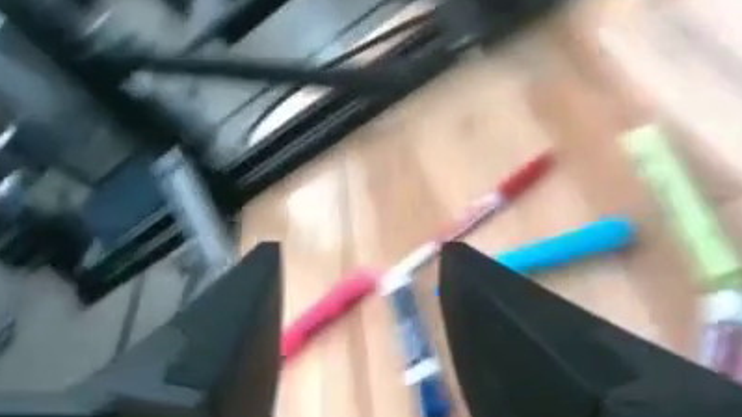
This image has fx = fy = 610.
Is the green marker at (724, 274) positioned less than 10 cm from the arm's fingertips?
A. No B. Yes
A
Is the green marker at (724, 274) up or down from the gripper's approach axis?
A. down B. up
A
